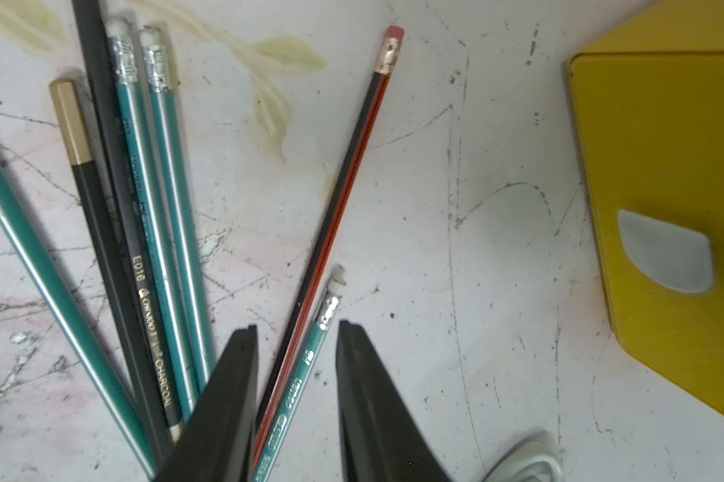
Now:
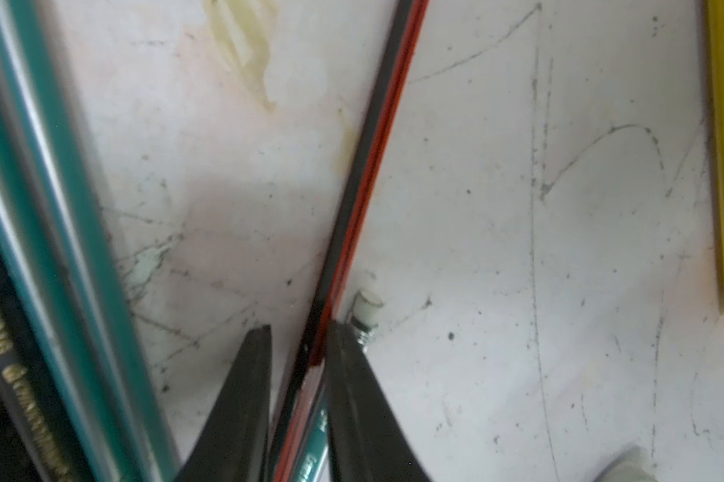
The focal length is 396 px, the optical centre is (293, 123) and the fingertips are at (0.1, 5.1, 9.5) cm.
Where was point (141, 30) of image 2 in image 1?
[220, 118]
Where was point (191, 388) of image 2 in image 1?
[226, 322]
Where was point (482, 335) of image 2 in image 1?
[414, 318]
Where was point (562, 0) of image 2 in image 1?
[467, 103]
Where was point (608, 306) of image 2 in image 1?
[513, 311]
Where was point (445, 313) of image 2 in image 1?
[388, 299]
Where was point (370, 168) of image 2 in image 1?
[342, 199]
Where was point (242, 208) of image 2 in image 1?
[265, 216]
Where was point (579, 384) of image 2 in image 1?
[492, 368]
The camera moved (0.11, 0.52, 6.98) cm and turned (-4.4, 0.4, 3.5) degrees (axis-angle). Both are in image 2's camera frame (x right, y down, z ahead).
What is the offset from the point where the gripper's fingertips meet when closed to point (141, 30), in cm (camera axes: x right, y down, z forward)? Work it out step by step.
In image 1: (220, 118)
Lens distortion: small
With the camera's turn undone = (220, 118) rotated by (4.4, -0.4, -3.5) degrees = (216, 92)
Parallax in x = 216 - 141 = 75 px
Pixels from centre = 216 - 293 = -77 px
Depth = (focal length · move right - pixels from centre · move ahead) / parallax = (396 · 0.11 - (-77) · 6.98) / 75 = (43.56 - (-537.46)) / 75 = 581.02 / 75 = 7.7 cm
Right of the camera = (x - centre x) · depth / focal length = (141 - 293) · 7.7 / 396 = -3.0 cm
Down from the camera = (y - centre y) · depth / focal length = (30 - 123) · 7.7 / 396 = -1.8 cm
From the fingertips = (right, down, depth) - fingertips = (-3.0, -1.8, 7.7) - (0.1, 5.1, 9.5) = (-3.1, -6.9, -1.8) cm
Between the fingers? no
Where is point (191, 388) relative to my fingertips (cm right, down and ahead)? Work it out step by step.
In image 1: (226, 322)
Lens distortion: small
With the camera's turn undone = (226, 322) rotated by (4.4, -0.4, -3.5) degrees = (236, 289)
Parallax in y = 289 - 388 = -99 px
Pixels from centre = 289 - 123 = 166 px
Depth = (focal length · move down - pixels from centre · move ahead) / parallax = (396 · 0.52 - 166 · 6.98) / (-99) = (205.92 - 1158.68) / (-99) = -952.76 / (-99) = 9.6 cm
Right of the camera ≈ -2.5 cm
Down from the camera ≈ 6.0 cm
From the fingertips = (right, down, depth) - fingertips = (-2.5, 6.0, 9.6) - (0.1, 5.1, 9.5) = (-2.6, 0.9, 0.1) cm
Between the fingers? maybe
